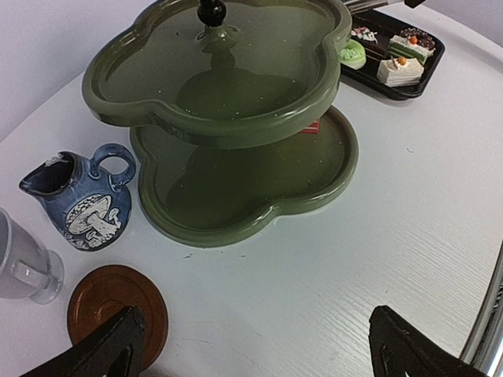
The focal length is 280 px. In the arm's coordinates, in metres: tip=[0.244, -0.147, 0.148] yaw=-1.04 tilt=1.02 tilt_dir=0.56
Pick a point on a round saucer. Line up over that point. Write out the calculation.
Round saucer: at (110, 288)
Where the gripper would land: (266, 335)
Offset right in the picture ≈ -0.152 m
Offset up in the picture ≈ 0.034 m
Picture right, in the arm's axes = (cos(yaw), sin(yaw)) = (cos(-1.04), sin(-1.04)) = (0.506, -0.862)
Picture up, in the arm's axes = (-sin(yaw), cos(yaw)) = (0.862, 0.506)
Move = offset right * picture right + offset up * picture up = -0.152 * (0.506, -0.862) + 0.034 * (0.862, 0.506) = (-0.048, 0.148) m
New position = tip + move = (0.244, -0.147) + (-0.048, 0.148) = (0.196, 0.001) m
Length of the move = sqrt((-0.048)^2 + 0.148^2) = 0.156 m
Lined up before moving (within 0.02 m)? 0.156 >= 0.02, so no
